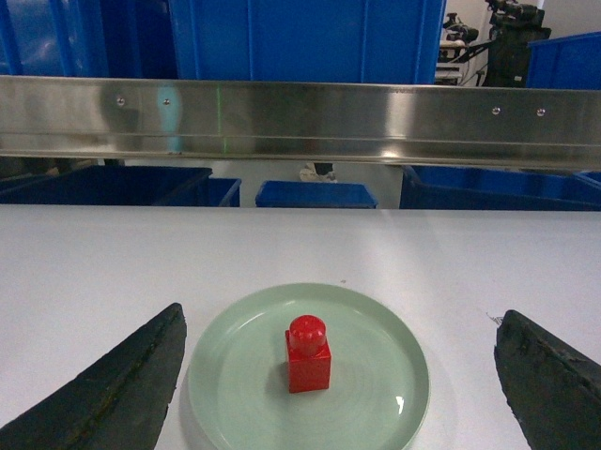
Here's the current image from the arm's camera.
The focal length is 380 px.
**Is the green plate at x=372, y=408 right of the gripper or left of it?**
right

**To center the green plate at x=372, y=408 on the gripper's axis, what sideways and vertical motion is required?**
right 37 millimeters, down 180 millimeters

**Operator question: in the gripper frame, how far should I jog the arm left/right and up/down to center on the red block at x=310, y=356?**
left 9 millimeters, down 143 millimeters

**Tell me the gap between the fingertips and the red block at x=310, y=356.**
183 millimeters

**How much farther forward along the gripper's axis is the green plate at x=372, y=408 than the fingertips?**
98 millimeters

